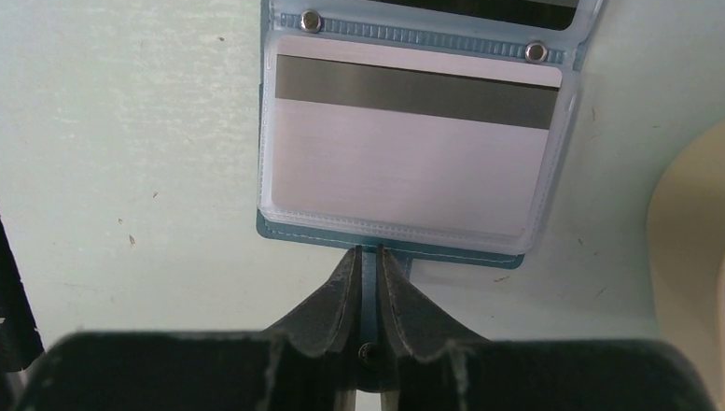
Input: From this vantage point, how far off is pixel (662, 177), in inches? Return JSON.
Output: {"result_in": 5.3}
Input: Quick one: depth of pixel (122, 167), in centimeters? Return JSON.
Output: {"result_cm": 15.6}
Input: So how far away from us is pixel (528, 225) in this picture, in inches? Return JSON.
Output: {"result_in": 5.3}
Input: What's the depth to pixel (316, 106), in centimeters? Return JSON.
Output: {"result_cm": 12.5}
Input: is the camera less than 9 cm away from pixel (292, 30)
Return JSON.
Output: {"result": false}
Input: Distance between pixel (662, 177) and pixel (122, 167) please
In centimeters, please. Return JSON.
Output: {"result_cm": 19.7}
